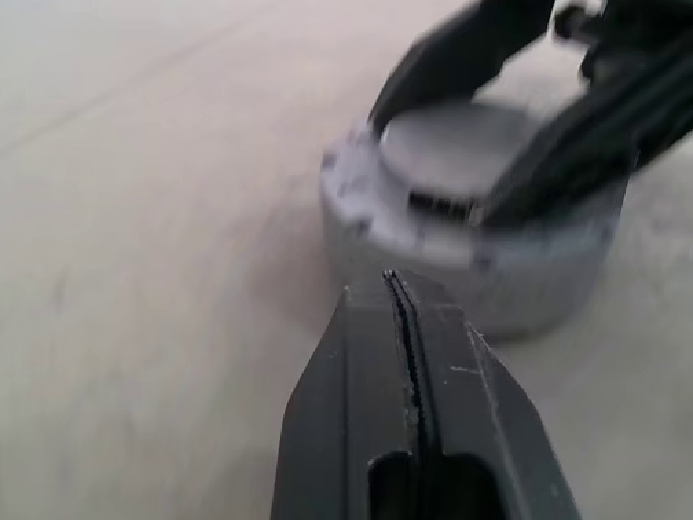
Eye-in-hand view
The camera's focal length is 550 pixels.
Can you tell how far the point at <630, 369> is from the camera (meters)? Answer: 0.127 meters
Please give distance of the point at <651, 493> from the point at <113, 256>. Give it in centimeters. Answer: 15.2 centimeters
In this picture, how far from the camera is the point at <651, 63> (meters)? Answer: 0.124 meters
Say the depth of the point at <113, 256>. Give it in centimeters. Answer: 16.8 centimeters
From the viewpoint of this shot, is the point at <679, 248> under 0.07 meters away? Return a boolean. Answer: False
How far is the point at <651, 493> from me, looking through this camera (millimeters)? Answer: 103 millimeters
